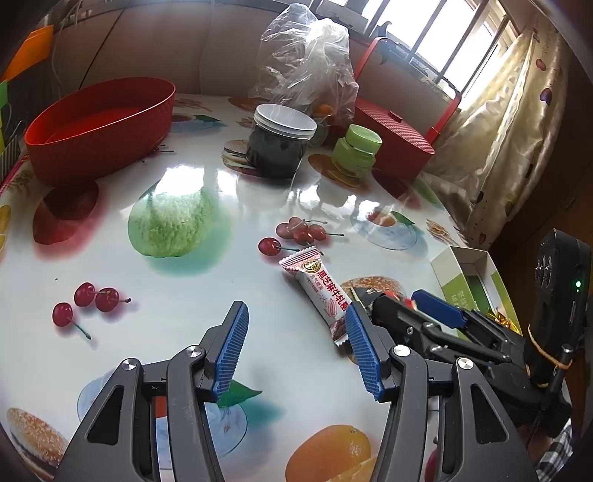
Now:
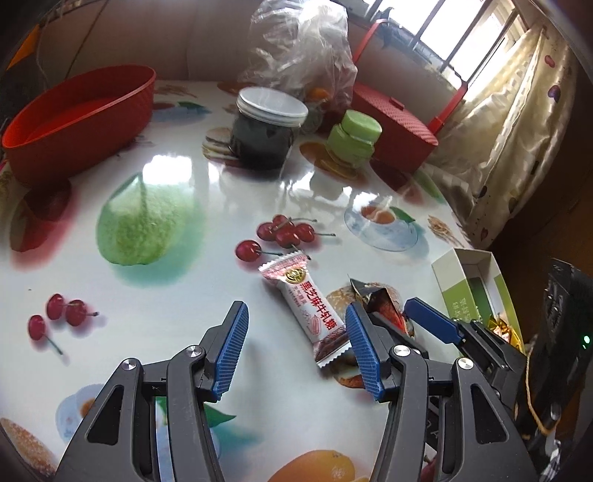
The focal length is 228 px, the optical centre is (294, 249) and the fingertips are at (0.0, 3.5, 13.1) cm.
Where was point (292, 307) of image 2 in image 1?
[310, 293]
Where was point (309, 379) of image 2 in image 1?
[327, 356]
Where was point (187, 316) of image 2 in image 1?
[216, 300]
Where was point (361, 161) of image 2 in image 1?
[364, 170]
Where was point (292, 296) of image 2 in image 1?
[310, 283]
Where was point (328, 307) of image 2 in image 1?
[342, 291]
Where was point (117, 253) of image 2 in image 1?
[150, 247]
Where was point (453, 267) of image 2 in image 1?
[450, 262]
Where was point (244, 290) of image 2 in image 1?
[266, 280]
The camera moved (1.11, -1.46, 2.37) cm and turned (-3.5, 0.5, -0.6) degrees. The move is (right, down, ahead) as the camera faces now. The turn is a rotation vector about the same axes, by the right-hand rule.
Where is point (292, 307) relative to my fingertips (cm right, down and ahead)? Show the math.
In image 1: (310, 293)
Lens distortion: small
Without the rotation = (310, 293) rotated by (3.5, -0.5, 0.6) degrees = (307, 279)
Shift in y = 279 - 307 = -28 px
Pixels from centre = 279 - 249 = 30 px
Depth = (focal length * move down - pixels from centre * move ahead) / shift = (228 * (-1.46) - 30 * 2.37) / (-28) = (-332.88 - 71.1) / (-28) = -403.98 / (-28) = 14.4 cm
Right of the camera = (x - centre x) * depth / focal length = (292 - 294) * 14.4 / 228 = -0.1 cm
Down from the camera = (y - centre y) * depth / focal length = (307 - 249) * 14.4 / 228 = 3.7 cm
Offset = (right, down, depth) - fingertips = (-0.1, 3.7, 14.4) - (0.0, 3.5, 13.1) = (-0.1, 0.2, 1.3) cm
Between the fingers? maybe
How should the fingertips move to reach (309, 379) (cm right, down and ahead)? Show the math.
In image 1: (327, 356)
Lens distortion: too large to triangulate
Depth by eye: about 12.6 cm
Right of the camera: about 0.9 cm
Down from the camera: about 8.1 cm
Offset = (right, down, depth) - fingertips = (0.9, 8.1, 12.6) - (0.0, 3.5, 13.1) = (0.9, 4.6, -0.5) cm
Between the fingers? no
